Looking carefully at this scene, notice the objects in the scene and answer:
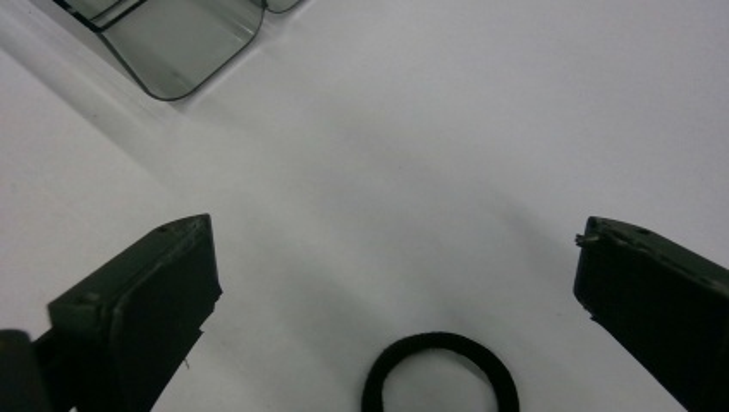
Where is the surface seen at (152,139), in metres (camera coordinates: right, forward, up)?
(-0.084, 0.147, 0.026)

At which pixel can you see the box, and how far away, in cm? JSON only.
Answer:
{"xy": [184, 47], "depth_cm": 14.5}

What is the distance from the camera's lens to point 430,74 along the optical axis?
0.16m

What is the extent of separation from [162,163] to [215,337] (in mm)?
69

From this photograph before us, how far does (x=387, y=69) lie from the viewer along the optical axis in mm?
164

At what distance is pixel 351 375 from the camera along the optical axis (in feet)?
0.40

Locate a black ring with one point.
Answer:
(441,376)

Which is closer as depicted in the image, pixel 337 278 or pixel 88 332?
pixel 88 332

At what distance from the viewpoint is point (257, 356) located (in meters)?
0.12

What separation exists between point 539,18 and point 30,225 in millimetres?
231

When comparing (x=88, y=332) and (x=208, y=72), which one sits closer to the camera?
(x=88, y=332)

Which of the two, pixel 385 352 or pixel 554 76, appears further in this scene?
pixel 554 76

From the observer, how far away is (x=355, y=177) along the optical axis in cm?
14.6

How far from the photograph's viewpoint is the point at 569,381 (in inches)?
4.90

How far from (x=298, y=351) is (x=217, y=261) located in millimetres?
42

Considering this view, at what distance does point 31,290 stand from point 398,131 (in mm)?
143

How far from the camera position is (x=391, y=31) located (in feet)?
0.56

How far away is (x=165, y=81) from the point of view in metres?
0.14

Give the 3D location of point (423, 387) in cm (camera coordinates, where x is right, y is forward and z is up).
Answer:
(2.0, 12.2, -6.0)
